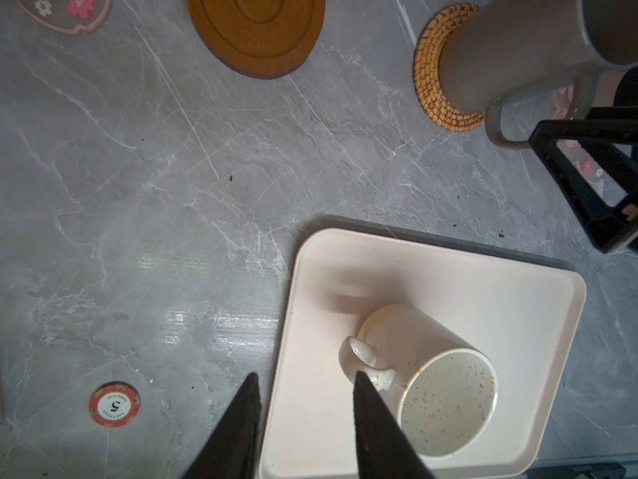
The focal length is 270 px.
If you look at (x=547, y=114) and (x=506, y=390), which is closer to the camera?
(x=547, y=114)

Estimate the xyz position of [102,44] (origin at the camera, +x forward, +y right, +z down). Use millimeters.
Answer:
(190, -162, -136)

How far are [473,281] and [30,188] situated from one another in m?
0.424

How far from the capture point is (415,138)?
273 millimetres

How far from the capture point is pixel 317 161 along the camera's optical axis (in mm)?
249

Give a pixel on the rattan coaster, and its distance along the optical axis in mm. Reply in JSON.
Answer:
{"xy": [430, 83], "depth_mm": 262}

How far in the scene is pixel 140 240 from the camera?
0.220 m

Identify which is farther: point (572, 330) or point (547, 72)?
point (572, 330)

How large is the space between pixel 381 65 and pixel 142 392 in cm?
35.9

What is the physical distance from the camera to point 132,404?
0.239 meters

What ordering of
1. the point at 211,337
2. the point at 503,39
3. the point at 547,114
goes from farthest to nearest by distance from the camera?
the point at 547,114 → the point at 211,337 → the point at 503,39

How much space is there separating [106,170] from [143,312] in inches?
4.52

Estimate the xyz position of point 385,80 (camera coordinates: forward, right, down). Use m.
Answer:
(0.254, 0.062, -0.140)

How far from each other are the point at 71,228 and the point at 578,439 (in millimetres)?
695

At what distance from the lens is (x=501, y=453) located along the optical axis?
38.5cm

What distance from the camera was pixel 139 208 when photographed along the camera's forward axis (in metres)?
0.215

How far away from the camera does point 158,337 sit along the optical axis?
0.237 m

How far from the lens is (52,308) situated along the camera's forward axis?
0.211m
